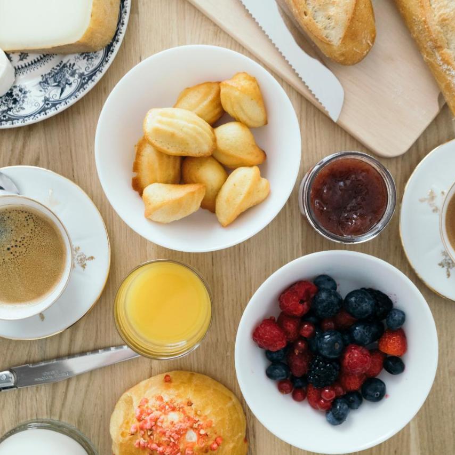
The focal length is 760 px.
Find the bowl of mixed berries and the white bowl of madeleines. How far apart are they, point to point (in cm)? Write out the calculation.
Bowl of mixed berries: at (336, 352), depth ≈ 58.4 cm
White bowl of madeleines: at (197, 148), depth ≈ 56.8 cm
Gap across the image ≈ 18.8 cm
Depth gap = 58.4 - 56.8 = 1.6 cm
Total distance = √(gap across the image² + depth gap²) = √(18.8² + 1.6²) = 18.9 cm
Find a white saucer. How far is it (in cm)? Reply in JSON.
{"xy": [82, 250], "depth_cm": 63.6}
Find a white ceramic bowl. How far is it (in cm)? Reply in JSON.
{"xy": [162, 94], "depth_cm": 60.1}
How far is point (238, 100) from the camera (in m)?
0.571
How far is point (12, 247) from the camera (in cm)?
62.9
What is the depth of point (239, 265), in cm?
65.1
